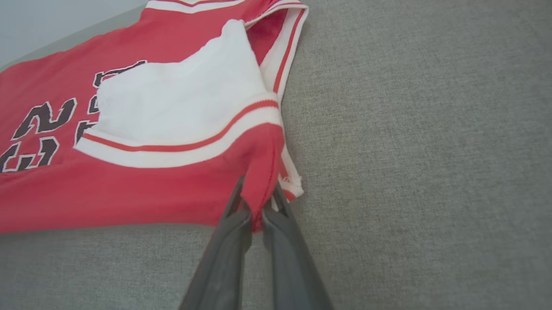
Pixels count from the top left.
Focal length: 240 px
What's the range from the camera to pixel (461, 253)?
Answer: 3.9 in or so.
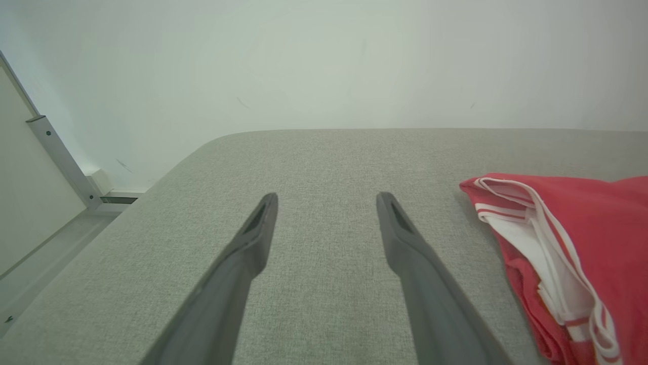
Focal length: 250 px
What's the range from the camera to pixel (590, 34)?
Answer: 19.3 in or so.
